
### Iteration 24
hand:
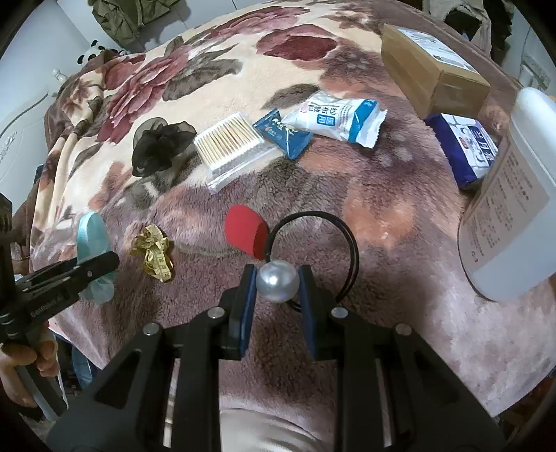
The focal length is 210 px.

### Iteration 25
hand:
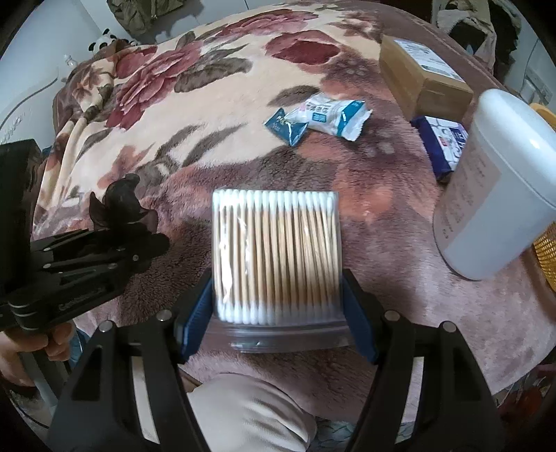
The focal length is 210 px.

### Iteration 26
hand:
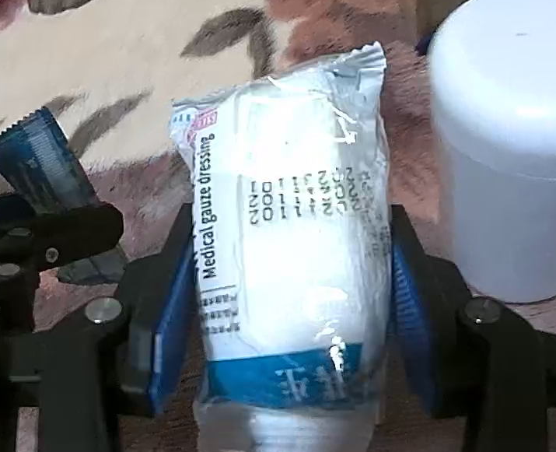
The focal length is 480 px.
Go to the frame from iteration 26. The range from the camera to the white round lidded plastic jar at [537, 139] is 6 in.
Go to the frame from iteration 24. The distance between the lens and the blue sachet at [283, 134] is 8 in.
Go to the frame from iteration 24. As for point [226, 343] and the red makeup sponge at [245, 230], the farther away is the red makeup sponge at [245, 230].
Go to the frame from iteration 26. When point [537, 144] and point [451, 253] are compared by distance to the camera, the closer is point [537, 144].
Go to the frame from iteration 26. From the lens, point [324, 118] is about 4 in away.
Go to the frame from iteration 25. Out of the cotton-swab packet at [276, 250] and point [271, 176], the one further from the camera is point [271, 176].
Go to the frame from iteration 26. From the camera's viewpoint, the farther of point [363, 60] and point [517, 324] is point [363, 60].
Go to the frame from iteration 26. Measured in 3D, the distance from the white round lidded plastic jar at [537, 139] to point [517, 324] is 4 in.
